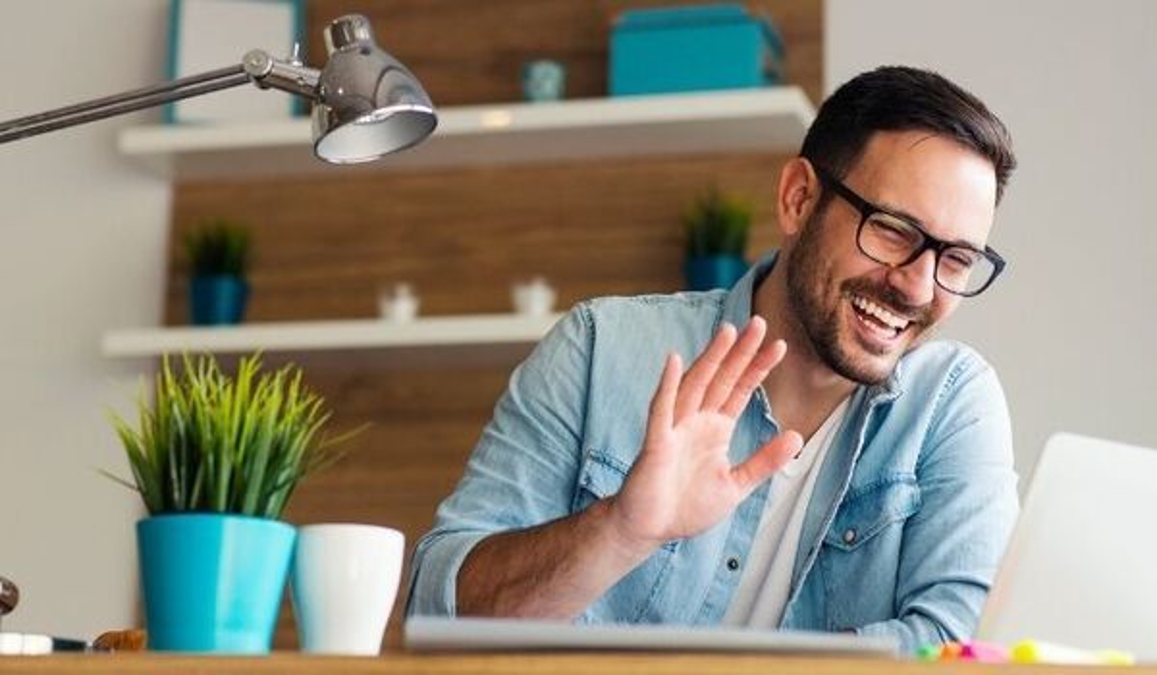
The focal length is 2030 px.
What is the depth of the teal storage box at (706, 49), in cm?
376.4
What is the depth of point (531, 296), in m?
3.826
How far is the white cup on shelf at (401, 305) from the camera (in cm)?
389.6
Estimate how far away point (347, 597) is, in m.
1.615
